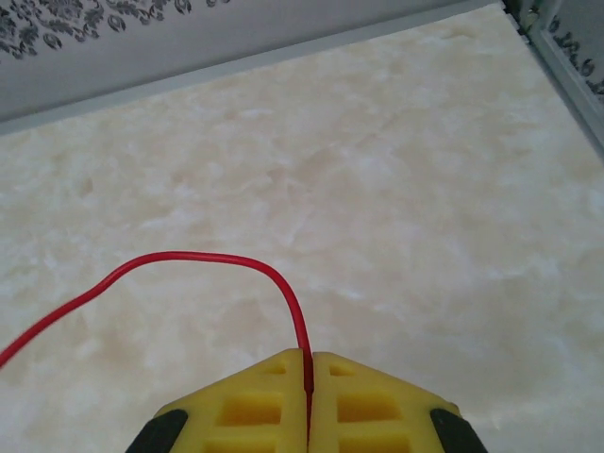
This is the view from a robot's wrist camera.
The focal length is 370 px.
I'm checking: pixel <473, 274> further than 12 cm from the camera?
yep
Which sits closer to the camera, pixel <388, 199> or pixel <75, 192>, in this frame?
pixel <388, 199>
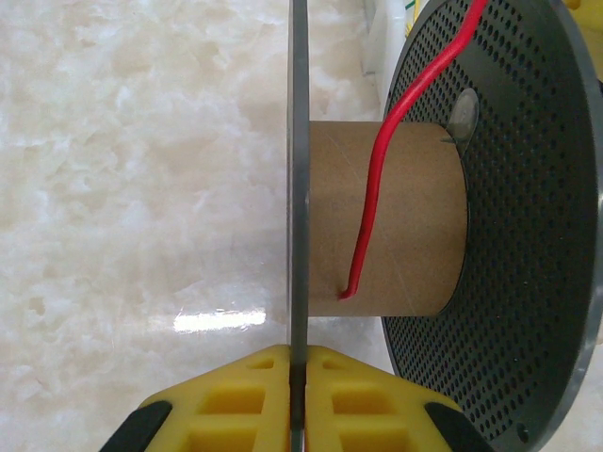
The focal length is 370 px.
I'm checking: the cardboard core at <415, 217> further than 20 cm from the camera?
nope
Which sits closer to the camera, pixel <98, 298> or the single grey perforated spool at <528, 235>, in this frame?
the single grey perforated spool at <528, 235>
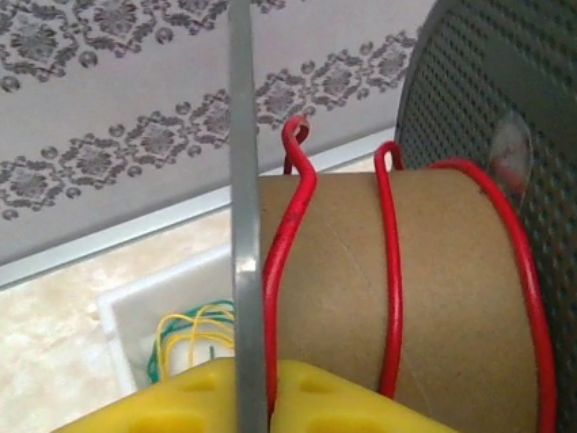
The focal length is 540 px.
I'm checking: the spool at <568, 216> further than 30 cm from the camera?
nope
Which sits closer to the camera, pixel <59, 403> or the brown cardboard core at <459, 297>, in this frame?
the brown cardboard core at <459, 297>
